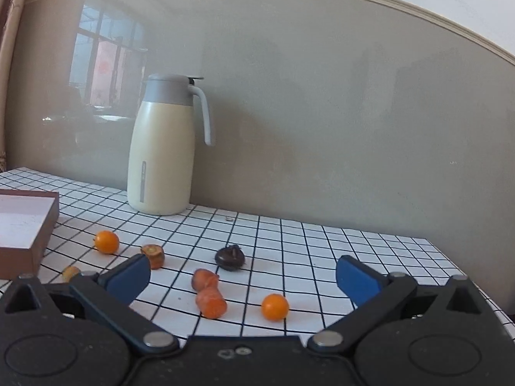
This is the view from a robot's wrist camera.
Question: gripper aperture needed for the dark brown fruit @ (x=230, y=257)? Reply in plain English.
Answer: Best guess: 40 millimeters.

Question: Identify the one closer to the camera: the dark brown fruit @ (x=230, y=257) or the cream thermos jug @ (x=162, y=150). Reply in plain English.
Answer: The dark brown fruit, by the look of it.

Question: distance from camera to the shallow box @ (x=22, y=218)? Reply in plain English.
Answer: The camera is 401 millimeters from the shallow box @ (x=22, y=218).

